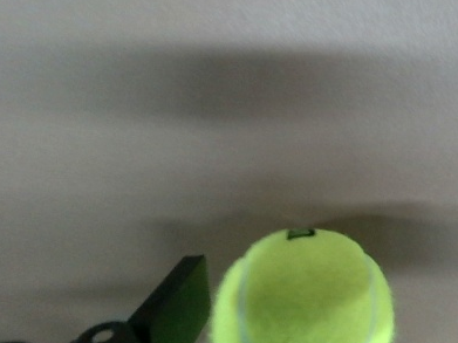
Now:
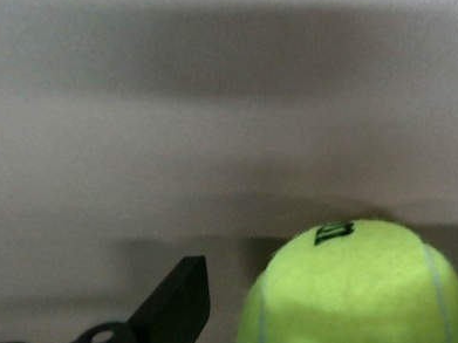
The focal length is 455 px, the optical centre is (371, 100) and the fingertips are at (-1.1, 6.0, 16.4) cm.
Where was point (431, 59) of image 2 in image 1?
[412, 91]
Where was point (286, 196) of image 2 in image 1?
[282, 197]
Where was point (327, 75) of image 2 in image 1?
[318, 105]
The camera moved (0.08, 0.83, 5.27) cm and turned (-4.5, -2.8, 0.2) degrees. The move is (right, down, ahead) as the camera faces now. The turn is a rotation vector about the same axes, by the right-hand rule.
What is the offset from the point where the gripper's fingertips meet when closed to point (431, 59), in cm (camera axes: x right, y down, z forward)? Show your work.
In image 1: (412, 91)
Lens distortion: small
Corrected for the turn = (412, 91) rotated by (4.5, 2.8, -0.2) degrees = (435, 55)
Disparity in x = 435 − 431 = 4 px, too small to triangulate
Estimated depth ≈ 14.9 cm
Right of the camera = (x − centre x) × depth ÷ focal length = (431 − 371) × 14.9 ÷ 455 = 2.0 cm
Down from the camera = (y − centre y) × depth ÷ focal length = (59 − 100) × 14.9 ÷ 455 = -1.3 cm
Offset = (right, down, depth) − fingertips = (2.0, -1.3, 14.9) − (-1.1, 6.0, 16.4) = (3.1, -7.3, -1.5) cm
Between the fingers? no
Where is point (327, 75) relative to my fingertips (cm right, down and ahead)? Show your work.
In image 1: (318, 105)
Lens distortion: small
Corrected for the turn = (318, 105) rotated by (4.5, 2.8, -0.2) degrees = (340, 69)
Disparity in x = 340 − 327 = 13 px
Pixels from centre = 340 − 371 = -31 px
Depth = (focal length × move right − pixels from centre × move ahead) ÷ disparity = (455 × 0.08 − (-31) × 5.27) ÷ 13 = (36.4 − (-163.37)) ÷ 13 = 199.77 ÷ 13 = 15.4 cm
Right of the camera = (x − centre x) × depth ÷ focal length = (327 − 371) × 15.4 ÷ 455 = -1.5 cm
Down from the camera = (y − centre y) × depth ÷ focal length = (75 − 100) × 15.4 ÷ 455 = -0.8 cm
Offset = (right, down, depth) − fingertips = (-1.5, -0.8, 15.4) − (-1.1, 6.0, 16.4) = (-0.4, -6.8, -1.0) cm
Between the fingers? no
